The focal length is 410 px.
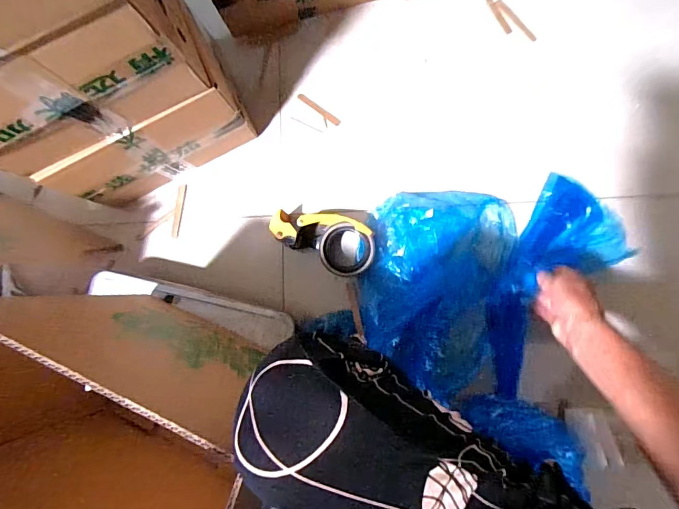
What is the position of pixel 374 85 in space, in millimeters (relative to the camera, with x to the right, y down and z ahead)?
(60, -294, 715)

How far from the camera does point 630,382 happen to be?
380 millimetres

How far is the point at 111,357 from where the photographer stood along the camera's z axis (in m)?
0.38

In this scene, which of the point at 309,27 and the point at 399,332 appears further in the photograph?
the point at 309,27

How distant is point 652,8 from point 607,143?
21.6cm

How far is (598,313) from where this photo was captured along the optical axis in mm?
465

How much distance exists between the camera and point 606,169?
661 mm

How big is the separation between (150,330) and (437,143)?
531 mm

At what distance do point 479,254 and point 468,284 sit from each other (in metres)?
0.05

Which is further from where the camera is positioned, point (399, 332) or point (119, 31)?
point (399, 332)

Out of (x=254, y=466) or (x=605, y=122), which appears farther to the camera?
(x=605, y=122)

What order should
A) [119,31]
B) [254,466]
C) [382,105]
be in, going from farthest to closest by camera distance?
1. [382,105]
2. [119,31]
3. [254,466]

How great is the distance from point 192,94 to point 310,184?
24.7cm

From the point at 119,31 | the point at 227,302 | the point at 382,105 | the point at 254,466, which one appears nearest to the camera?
the point at 254,466

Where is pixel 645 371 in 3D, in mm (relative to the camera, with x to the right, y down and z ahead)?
(284, 109, 383)

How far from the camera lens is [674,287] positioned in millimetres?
641

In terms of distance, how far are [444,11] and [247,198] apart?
18.58 inches

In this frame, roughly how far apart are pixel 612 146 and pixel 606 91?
88 millimetres

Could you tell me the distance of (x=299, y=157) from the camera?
2.352ft

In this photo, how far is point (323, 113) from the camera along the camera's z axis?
716 millimetres

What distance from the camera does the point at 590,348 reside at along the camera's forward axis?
0.44m

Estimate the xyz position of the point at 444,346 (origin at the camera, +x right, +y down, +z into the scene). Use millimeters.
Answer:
(162, 142, 636)

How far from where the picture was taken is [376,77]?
0.71 meters
